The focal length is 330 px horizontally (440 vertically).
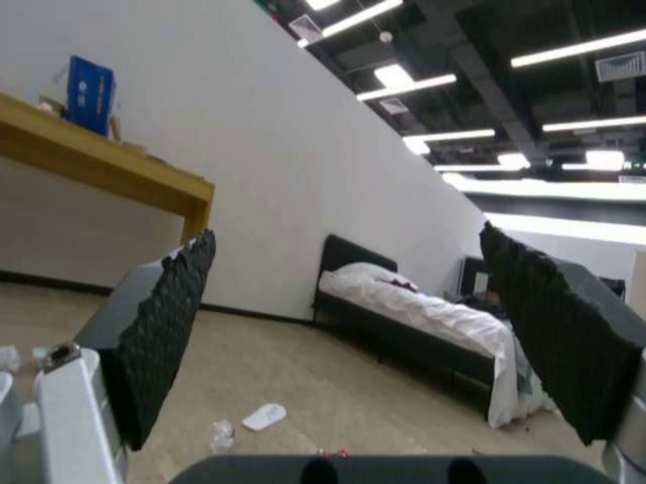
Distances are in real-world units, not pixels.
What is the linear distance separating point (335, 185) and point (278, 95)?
100.2cm

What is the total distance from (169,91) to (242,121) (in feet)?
2.056

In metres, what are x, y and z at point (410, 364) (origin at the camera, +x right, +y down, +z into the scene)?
(0.870, 0.939, 3.302)

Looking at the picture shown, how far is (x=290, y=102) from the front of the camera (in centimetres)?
324.8

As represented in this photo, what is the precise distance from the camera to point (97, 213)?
228.7cm

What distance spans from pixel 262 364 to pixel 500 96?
588.0 centimetres

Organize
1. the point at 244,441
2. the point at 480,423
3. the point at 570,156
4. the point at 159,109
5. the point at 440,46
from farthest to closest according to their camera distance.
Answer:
1. the point at 570,156
2. the point at 440,46
3. the point at 159,109
4. the point at 480,423
5. the point at 244,441

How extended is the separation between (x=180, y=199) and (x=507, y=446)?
2507 mm

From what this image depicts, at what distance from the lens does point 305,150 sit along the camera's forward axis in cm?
342.4

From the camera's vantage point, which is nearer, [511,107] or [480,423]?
[480,423]

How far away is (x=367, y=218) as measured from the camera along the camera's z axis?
4150 mm

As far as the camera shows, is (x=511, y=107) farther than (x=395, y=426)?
Yes

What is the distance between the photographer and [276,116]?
314.5 cm

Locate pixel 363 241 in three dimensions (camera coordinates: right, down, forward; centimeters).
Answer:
(48.2, 0.9, 413.5)

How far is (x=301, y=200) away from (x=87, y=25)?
1993 mm

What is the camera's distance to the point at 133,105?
2.323 m

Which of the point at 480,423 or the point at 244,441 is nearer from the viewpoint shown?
the point at 244,441

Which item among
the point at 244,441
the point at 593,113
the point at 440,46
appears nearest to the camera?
the point at 244,441

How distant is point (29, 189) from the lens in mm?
2040

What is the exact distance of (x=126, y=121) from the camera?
7.554 feet

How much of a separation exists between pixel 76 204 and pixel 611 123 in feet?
25.853

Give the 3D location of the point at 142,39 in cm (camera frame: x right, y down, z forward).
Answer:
(-130.1, -108.0, 231.7)

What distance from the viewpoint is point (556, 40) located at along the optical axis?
4749 millimetres
